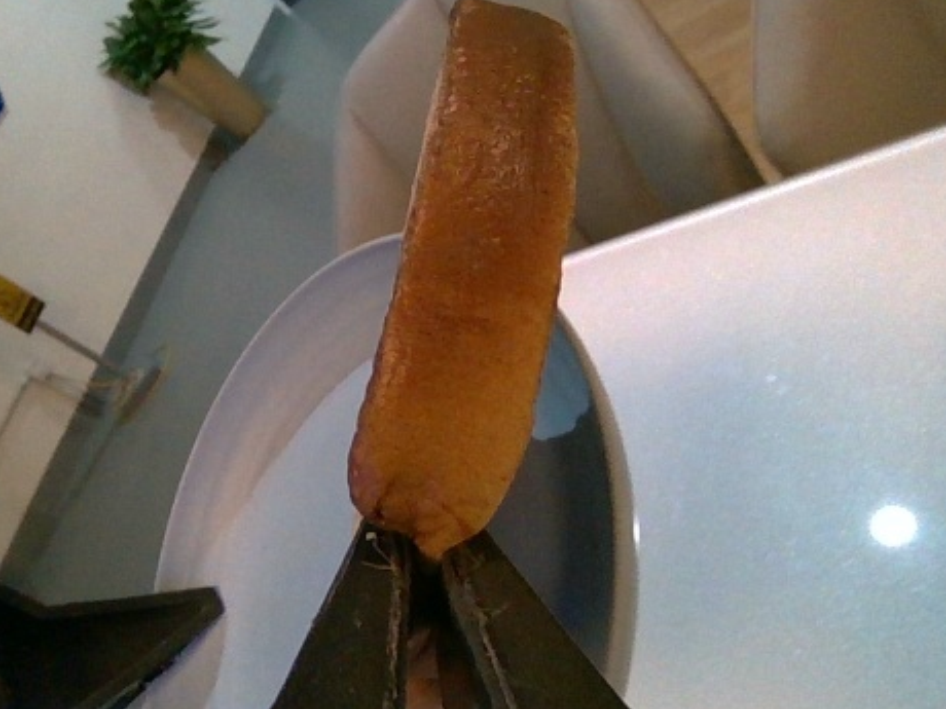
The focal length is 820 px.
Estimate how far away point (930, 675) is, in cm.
37.0
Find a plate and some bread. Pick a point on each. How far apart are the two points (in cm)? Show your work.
Plate: at (262, 523), depth ≈ 28.7 cm
Bread: at (445, 420), depth ≈ 9.0 cm
Offset in the image plane ≈ 6.9 cm
Depth offset = 28.7 − 9.0 = 19.7 cm
Total distance = √(offset in the image plane² + depth offset²) = √(6.9² + 19.7²) = 20.9 cm
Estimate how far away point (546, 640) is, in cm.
7.5
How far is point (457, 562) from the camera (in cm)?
8.7
